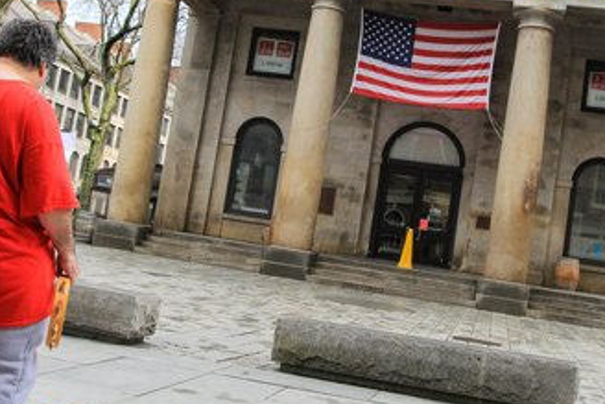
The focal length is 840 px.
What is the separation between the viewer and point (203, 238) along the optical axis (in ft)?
73.9

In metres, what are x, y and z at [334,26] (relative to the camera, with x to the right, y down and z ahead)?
(0.83, -4.49, 21.21)

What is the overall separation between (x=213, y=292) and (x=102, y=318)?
6.69 metres

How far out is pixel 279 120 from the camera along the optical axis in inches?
966

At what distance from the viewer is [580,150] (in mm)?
22984

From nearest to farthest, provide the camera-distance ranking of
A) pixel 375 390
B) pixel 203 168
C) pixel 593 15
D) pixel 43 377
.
pixel 43 377 < pixel 375 390 < pixel 593 15 < pixel 203 168

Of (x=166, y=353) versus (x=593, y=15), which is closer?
(x=166, y=353)

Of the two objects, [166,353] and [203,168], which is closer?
[166,353]

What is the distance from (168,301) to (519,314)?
946 cm

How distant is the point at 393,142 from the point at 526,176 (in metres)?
5.10

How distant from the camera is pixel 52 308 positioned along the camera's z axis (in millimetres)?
3689

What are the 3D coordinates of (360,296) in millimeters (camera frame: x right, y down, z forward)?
(1271, 2046, 18441)

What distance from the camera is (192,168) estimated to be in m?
24.8

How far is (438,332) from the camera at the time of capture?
13341 millimetres

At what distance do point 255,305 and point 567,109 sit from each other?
12.9 m

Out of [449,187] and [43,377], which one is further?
[449,187]

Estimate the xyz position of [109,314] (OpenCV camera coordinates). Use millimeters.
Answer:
(-1919, 1115, 8429)

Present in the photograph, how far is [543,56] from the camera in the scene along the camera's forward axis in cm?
2002

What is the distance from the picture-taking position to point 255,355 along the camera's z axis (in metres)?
9.03

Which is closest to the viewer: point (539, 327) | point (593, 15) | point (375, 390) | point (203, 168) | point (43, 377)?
point (43, 377)

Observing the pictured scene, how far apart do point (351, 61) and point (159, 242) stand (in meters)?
7.58

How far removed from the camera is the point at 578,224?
23103 millimetres

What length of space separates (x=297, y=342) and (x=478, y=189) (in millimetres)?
16018
